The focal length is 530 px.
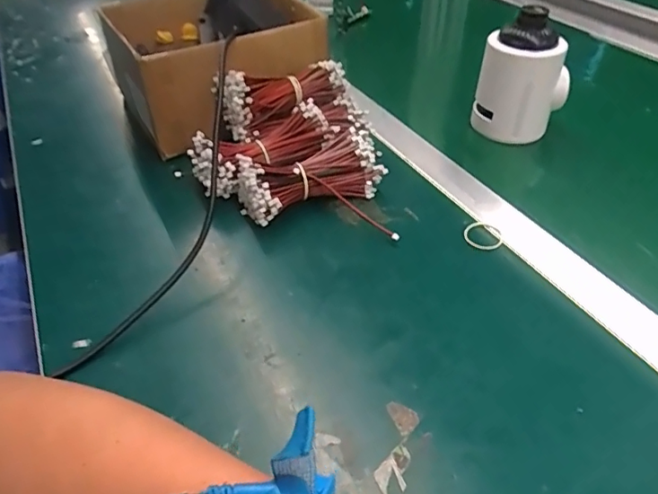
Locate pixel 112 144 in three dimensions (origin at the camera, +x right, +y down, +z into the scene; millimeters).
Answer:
(-232, -110, 565)

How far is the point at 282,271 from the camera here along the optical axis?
41.3 centimetres

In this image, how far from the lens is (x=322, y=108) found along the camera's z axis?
1.706ft

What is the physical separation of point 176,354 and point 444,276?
207 millimetres

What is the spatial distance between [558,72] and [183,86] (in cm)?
37.0

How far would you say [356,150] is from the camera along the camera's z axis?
46.3cm

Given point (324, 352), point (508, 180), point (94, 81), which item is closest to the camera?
point (324, 352)

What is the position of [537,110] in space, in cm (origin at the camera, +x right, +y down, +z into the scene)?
(21.3, -14.0, 54.0)

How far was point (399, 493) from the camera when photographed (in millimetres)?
281

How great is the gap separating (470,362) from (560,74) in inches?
13.17

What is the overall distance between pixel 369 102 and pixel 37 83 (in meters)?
0.46

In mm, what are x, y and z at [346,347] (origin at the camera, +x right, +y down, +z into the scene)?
(11, 67, 355)

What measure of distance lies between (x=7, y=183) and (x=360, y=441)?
1.48 meters

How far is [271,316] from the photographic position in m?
0.38

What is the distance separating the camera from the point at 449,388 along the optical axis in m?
0.33

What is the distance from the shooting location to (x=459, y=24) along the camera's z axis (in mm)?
1222

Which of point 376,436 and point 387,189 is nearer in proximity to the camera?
point 376,436

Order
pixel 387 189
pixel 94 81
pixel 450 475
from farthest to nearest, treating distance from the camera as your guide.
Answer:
pixel 94 81
pixel 387 189
pixel 450 475

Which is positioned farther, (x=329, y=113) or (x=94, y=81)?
(x=94, y=81)

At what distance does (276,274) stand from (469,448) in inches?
7.39

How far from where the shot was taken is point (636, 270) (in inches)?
25.40

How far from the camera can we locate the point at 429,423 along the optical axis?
1.028ft

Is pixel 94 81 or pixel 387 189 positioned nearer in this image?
pixel 387 189
